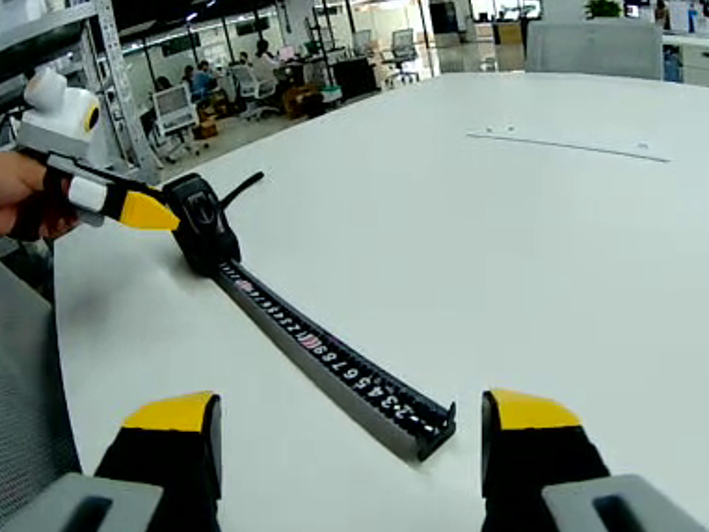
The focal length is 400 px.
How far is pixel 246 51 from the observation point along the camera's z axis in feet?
16.432

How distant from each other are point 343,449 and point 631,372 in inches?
6.10

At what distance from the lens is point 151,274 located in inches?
14.71

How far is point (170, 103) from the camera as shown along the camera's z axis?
3527 mm

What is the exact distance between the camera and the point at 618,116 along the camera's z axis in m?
0.495

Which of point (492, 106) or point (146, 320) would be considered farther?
point (492, 106)

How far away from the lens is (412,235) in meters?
0.336

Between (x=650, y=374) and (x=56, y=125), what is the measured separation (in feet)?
1.507

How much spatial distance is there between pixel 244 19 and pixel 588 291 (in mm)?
6228

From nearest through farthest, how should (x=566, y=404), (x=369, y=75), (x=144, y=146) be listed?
1. (x=566, y=404)
2. (x=144, y=146)
3. (x=369, y=75)

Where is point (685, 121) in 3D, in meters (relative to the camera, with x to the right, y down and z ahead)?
(0.530, -0.204, 0.428)

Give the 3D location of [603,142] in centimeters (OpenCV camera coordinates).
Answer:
(32.5, -14.9, 41.8)

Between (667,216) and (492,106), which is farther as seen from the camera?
(492,106)

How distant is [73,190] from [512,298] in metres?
0.342

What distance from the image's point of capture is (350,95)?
471.1 cm

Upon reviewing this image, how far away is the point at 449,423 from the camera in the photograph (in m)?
0.167

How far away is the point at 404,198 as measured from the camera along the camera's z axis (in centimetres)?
40.3

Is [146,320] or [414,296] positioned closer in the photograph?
[414,296]

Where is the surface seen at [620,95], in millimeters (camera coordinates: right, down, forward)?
(534, -317, 596)

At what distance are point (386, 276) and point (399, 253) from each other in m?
0.030

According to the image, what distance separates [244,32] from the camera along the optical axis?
499.2cm

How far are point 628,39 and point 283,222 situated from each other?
1.011 metres

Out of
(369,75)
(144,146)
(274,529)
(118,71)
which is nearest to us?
(274,529)
